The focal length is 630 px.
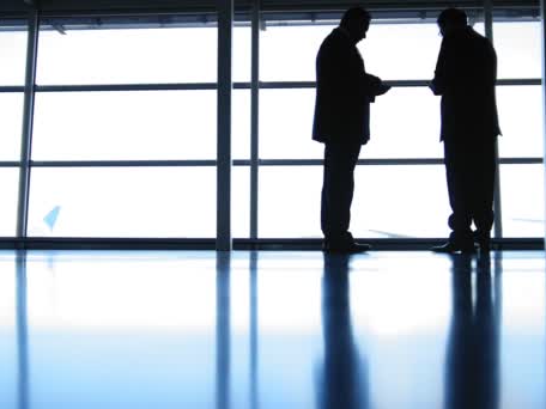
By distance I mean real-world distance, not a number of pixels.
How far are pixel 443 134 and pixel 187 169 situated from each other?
3.69 metres

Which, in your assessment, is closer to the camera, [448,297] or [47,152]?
[448,297]

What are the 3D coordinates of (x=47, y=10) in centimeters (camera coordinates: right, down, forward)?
(-265, -229, 739)

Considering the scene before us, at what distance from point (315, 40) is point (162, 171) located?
242 centimetres

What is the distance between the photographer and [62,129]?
7068mm

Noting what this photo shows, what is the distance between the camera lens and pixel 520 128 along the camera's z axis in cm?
657

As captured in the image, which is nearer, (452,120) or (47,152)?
(452,120)

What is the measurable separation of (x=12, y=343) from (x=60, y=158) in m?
6.72

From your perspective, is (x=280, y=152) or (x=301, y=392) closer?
(x=301, y=392)

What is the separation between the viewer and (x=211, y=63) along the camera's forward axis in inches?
283

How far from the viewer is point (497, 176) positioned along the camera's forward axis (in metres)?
6.52

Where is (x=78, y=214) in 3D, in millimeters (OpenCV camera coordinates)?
(-2208, 116, 7140)

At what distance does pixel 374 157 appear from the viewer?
21.4 ft

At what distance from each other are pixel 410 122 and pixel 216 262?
4.62 m

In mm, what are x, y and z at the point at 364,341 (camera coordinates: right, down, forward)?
(90, 135, 613)

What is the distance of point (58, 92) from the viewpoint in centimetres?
709

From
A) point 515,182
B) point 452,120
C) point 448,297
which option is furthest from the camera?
point 515,182

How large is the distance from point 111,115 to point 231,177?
98.4 inches

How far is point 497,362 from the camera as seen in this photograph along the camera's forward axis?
0.48 meters

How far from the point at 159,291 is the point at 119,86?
19.5 ft

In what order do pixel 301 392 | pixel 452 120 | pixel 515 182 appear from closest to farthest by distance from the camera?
pixel 301 392 < pixel 452 120 < pixel 515 182

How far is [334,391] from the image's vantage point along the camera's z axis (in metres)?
0.39

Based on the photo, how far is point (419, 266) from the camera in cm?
227
